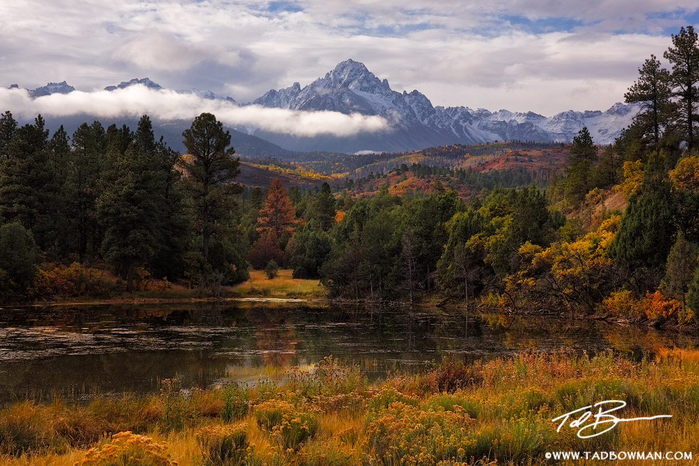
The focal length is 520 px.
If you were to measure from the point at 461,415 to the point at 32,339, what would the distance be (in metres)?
26.1

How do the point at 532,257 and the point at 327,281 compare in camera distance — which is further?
the point at 327,281

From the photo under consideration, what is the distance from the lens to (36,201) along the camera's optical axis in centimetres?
5516

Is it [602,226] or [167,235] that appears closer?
[602,226]

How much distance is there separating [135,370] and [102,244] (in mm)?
41605

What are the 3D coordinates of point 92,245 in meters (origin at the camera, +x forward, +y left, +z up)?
(64.56, 31.92, -1.55)

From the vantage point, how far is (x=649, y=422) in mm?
9031

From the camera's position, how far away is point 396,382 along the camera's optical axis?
1457cm

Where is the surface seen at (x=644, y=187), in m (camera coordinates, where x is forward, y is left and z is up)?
(41.75, -23.68, 3.62)

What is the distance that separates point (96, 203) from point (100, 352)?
3653 cm

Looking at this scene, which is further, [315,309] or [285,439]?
[315,309]

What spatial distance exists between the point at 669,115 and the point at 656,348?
39528 millimetres

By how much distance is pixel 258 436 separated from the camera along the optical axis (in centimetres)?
965

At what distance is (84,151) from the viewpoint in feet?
244

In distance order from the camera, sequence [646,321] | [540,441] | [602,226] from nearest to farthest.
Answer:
1. [540,441]
2. [646,321]
3. [602,226]

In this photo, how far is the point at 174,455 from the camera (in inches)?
316

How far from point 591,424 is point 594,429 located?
16 centimetres

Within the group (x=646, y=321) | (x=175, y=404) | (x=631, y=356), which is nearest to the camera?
(x=175, y=404)

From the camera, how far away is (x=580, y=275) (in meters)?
45.2

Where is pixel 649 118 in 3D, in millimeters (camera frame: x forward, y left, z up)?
(60969, -35128, 13416)

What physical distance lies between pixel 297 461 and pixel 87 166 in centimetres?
6761

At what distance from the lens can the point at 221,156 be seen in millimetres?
65125

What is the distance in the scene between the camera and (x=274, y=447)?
26.8ft
